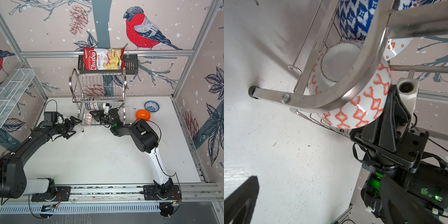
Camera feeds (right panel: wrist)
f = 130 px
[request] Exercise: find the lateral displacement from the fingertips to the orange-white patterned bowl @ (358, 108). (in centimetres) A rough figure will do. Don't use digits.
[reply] Right by five centimetres.
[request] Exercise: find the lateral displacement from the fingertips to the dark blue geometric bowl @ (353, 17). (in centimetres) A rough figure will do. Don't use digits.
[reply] Right by five centimetres.
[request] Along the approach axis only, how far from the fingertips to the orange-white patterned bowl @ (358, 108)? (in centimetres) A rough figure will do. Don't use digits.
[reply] Six centimetres.
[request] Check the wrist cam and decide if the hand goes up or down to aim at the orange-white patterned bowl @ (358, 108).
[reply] Up.
